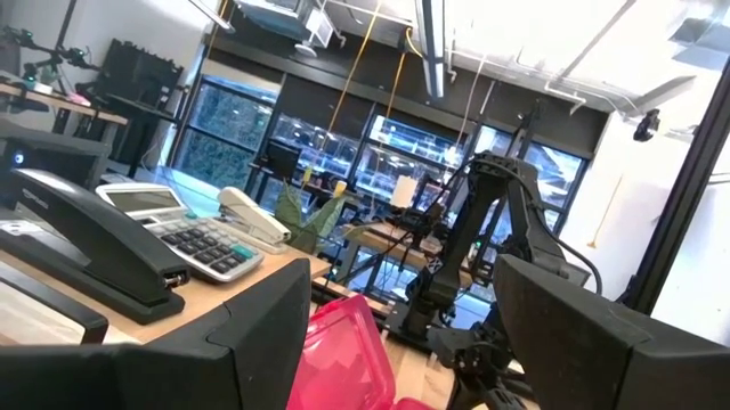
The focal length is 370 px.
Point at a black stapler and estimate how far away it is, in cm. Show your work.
Position in the image: (110, 260)
Endpoints: (71, 285), (113, 207)
Apparent span = sqrt((113 - 71)**2 + (285 - 207)**2) = 89 px
True span ~ 5.9 cm
Distance from the camera = focal length * true span / apparent span = 370 * 5.9 / 89 = 24.5 cm
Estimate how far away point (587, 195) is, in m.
3.95
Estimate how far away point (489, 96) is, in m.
4.02
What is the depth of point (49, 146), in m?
2.12
